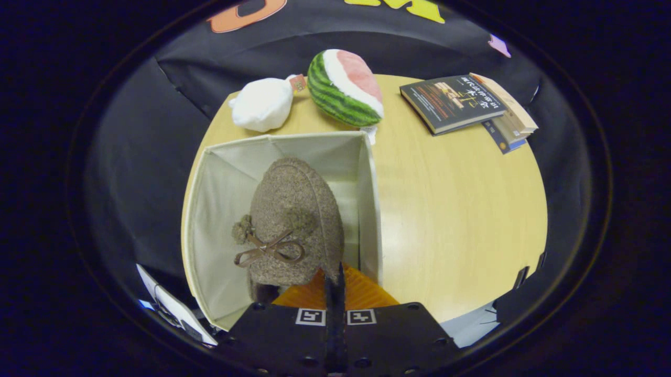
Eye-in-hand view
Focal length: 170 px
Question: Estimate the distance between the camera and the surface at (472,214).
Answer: Approximately 0.258 metres

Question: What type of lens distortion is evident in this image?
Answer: Fisheye distortion

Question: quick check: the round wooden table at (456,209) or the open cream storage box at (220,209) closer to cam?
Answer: The open cream storage box

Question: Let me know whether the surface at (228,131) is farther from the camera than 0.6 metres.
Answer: Nope

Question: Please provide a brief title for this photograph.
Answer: Gripper Working Over a Tabletop Box

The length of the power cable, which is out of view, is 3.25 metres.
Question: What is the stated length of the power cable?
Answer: The stated length of the power cable is 3.25 metres.

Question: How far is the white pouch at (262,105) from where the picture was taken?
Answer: Approximately 0.266 metres

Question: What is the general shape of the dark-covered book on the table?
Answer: Rectangular

